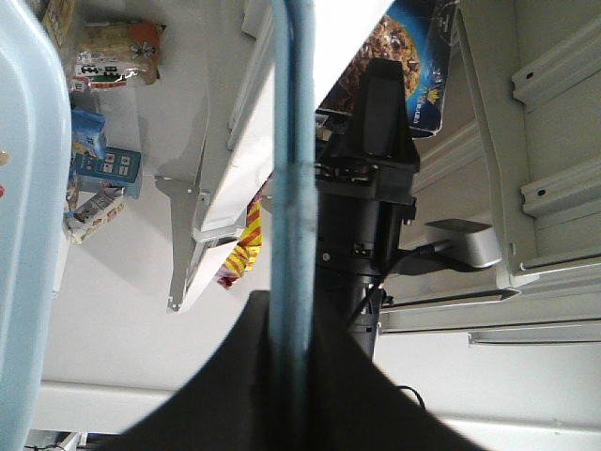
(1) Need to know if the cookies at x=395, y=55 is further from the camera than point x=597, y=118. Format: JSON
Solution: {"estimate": false}
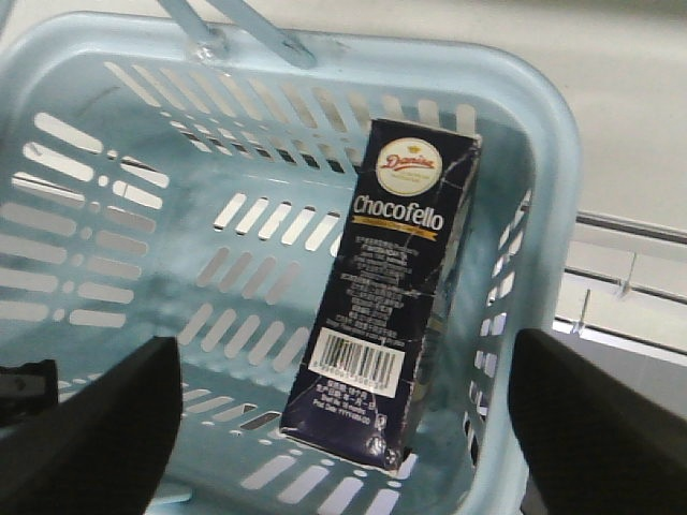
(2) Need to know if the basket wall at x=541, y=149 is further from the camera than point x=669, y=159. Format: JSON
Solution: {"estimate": false}
